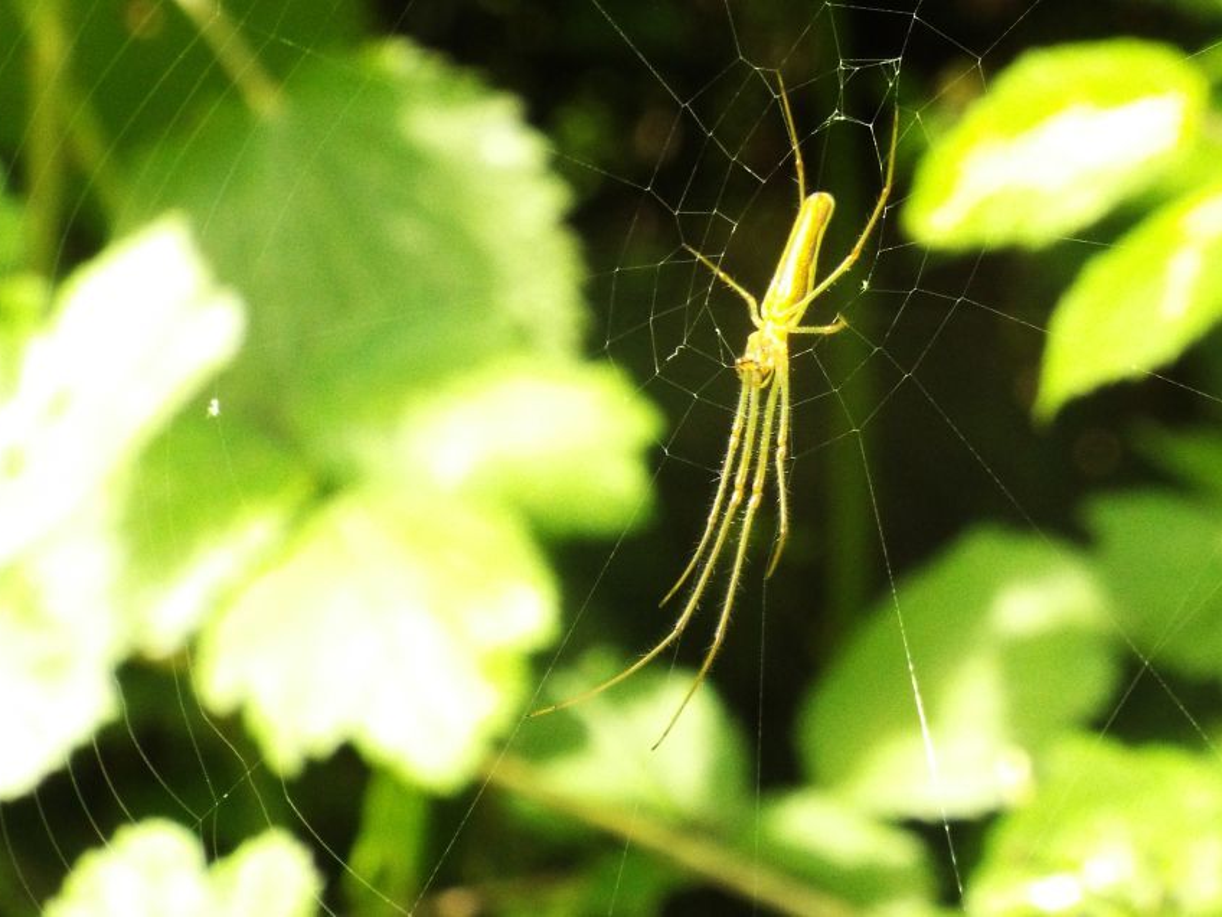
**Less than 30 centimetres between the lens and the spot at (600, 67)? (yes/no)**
Yes

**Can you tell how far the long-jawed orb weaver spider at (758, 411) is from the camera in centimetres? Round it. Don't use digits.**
Fourteen centimetres

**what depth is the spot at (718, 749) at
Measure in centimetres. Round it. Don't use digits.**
Fourteen centimetres

